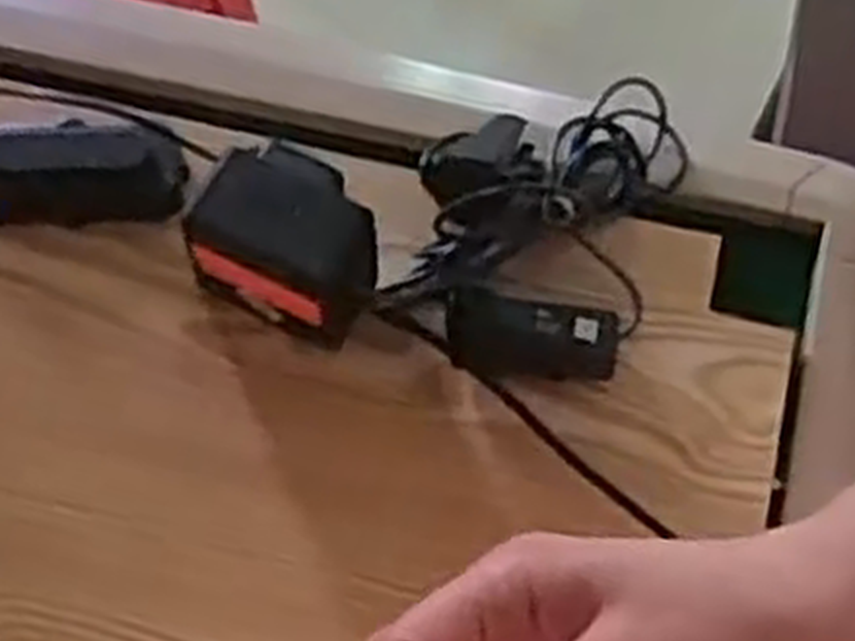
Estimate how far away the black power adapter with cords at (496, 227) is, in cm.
68.2
